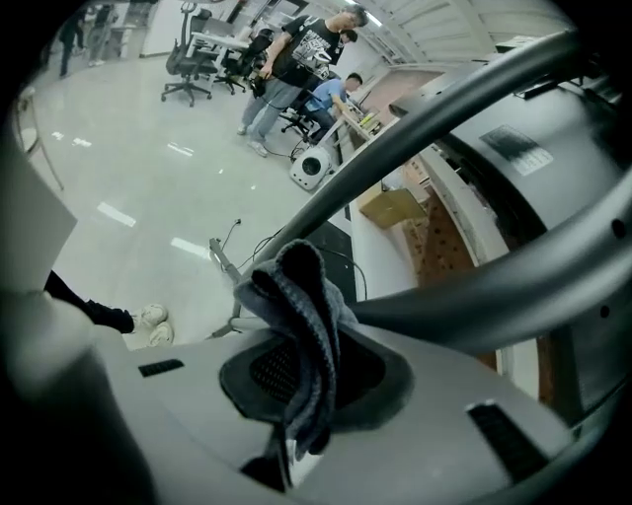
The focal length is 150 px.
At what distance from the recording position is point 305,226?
0.283 meters

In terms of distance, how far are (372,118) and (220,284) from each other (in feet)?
8.131

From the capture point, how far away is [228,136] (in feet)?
3.807

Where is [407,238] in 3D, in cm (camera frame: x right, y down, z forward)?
(71.6, -8.7, 112.0)

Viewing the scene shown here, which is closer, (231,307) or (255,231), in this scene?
(231,307)

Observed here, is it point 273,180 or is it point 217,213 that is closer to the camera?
point 217,213

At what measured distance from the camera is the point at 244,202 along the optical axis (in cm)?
101.4

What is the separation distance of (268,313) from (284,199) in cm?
133.4

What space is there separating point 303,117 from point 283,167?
1236mm

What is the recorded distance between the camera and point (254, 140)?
1.345 meters

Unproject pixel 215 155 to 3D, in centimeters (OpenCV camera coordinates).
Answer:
(-88.9, -79.9, 99.5)

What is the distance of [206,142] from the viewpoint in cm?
97.5

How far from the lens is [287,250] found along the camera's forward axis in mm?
79

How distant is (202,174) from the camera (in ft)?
2.852

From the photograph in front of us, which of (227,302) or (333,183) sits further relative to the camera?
(227,302)

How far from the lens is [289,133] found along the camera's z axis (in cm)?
189.8

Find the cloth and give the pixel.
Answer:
[299,316]

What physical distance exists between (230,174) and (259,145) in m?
0.596
